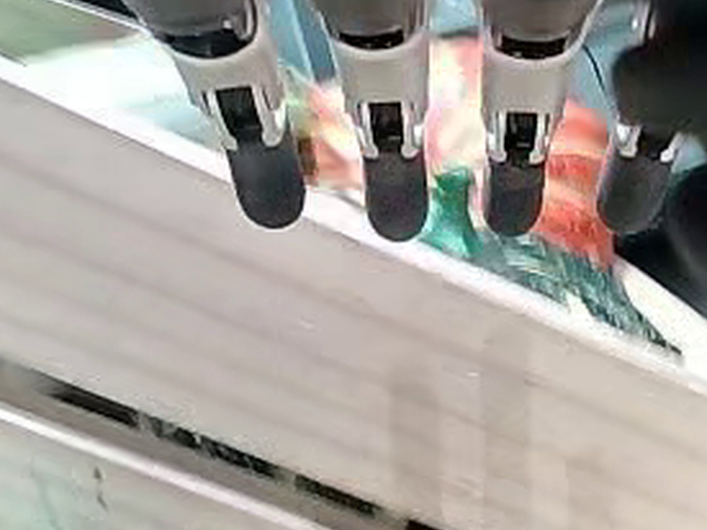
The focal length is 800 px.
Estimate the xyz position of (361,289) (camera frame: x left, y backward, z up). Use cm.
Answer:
(-0.2, -20.9, -0.6)

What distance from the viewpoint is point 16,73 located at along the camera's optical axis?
20.9 centimetres

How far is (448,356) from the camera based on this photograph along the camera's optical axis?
0.210 meters

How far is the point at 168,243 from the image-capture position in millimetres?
212

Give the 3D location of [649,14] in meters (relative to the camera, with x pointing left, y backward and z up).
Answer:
(-0.024, -0.065, 0.020)

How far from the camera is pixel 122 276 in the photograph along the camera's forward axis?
0.712ft

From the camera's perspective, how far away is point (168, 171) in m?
0.207

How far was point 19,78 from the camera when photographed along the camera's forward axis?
0.681 ft

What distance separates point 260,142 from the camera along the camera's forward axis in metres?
0.166

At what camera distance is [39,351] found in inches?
8.89

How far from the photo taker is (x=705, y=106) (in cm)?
5.4
